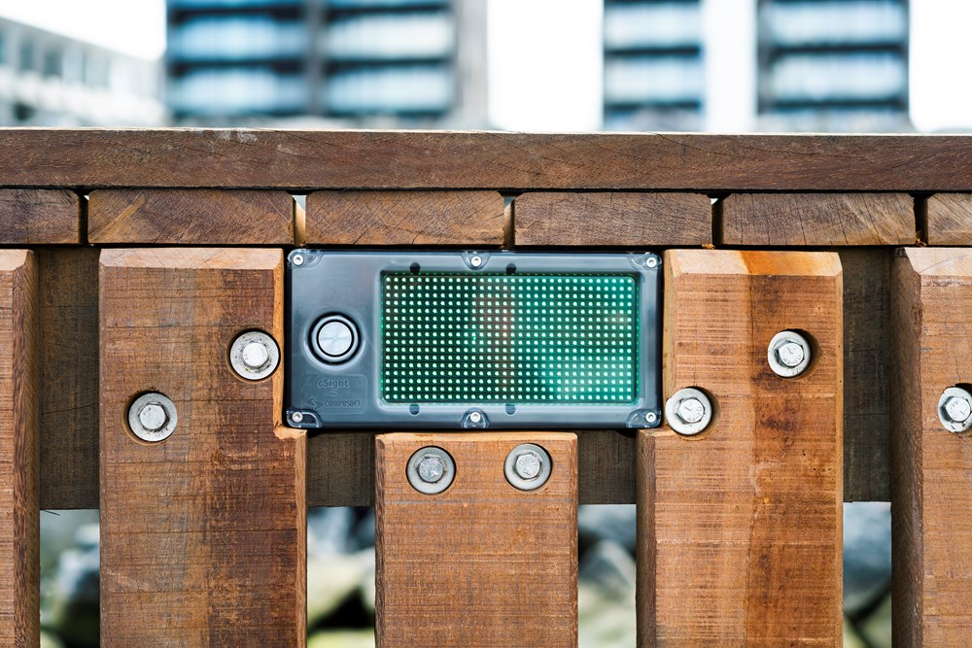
### Please verify whether the lens is less than 30 centimetres from the led dot grid.
No.

### Please verify whether the lens is less than 120 centimetres from pixel (380, 198).
Yes.

### Please verify whether the lens is less than 200 centimetres from the weathered wood plank at (69, 377).
Yes.

### Please verify whether the lens is less than 40 centimetres from pixel (67, 241).
No.

### Please verify whether the lens is less than 42 centimetres from pixel (564, 359).
No.

### Please verify whether the lens is less than 200 centimetres from pixel (736, 182).
Yes.

### How far is the weathered wood plank at (69, 377) from the led dot grid at (509, 338)? In cm, please. Round it.
33 centimetres.

